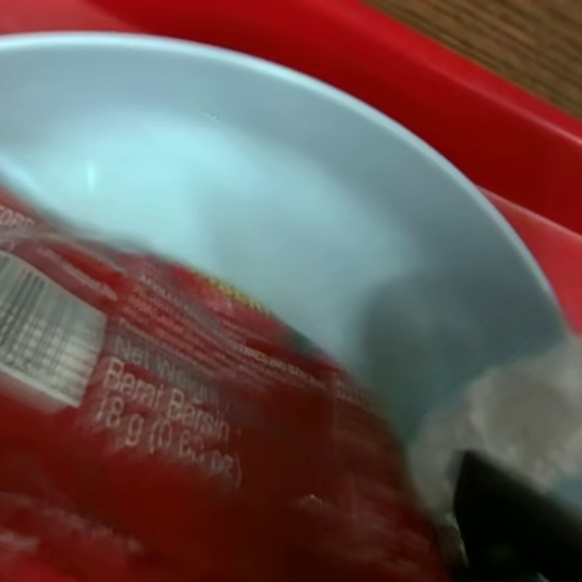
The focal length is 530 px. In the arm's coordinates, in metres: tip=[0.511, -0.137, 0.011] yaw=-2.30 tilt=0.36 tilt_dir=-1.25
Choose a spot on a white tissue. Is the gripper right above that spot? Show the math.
White tissue: pixel (558, 403)
Going straight down, the gripper lands at: (215, 477)
Gap right in the picture ≈ 0.054 m
Gap up in the picture ≈ 0.017 m
Picture right, in the arm's axes = (cos(yaw), sin(yaw)) = (cos(-2.30), sin(-2.30)) = (-0.666, -0.746)
Picture up, in the arm's axes = (-sin(yaw), cos(yaw)) = (0.746, -0.666)
Move = gap right * picture right + gap up * picture up = 0.054 * (-0.666, -0.746) + 0.017 * (0.746, -0.666) = (-0.023, -0.052) m
Goal = tip + move = (0.511, -0.137) + (-0.023, -0.052) = (0.488, -0.189) m
Distance to move = sqrt((-0.023)^2 + (-0.052)^2) = 0.057 m
Lined up (within 0.02 m)? 0.057 >= 0.02, so no
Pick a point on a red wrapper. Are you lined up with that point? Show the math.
Red wrapper: pixel (26, 372)
Going straight down, the gripper lands at: (215, 477)
Gap right in the picture ≈ -0.029 m
Gap up in the picture ≈ 0.026 m
Picture right, in the arm's axes = (cos(yaw), sin(yaw)) = (cos(-2.30), sin(-2.30)) = (-0.666, -0.746)
Picture up, in the arm's axes = (-sin(yaw), cos(yaw)) = (0.746, -0.666)
Move = gap right * picture right + gap up * picture up = -0.029 * (-0.666, -0.746) + 0.026 * (0.746, -0.666) = (0.039, 0.004) m
Goal = tip + move = (0.511, -0.137) + (0.039, 0.004) = (0.550, -0.133) m
Distance to move = sqrt(0.039^2 + 0.004^2) = 0.039 m
Lined up (within 0.02 m)? 0.039 >= 0.02, so no
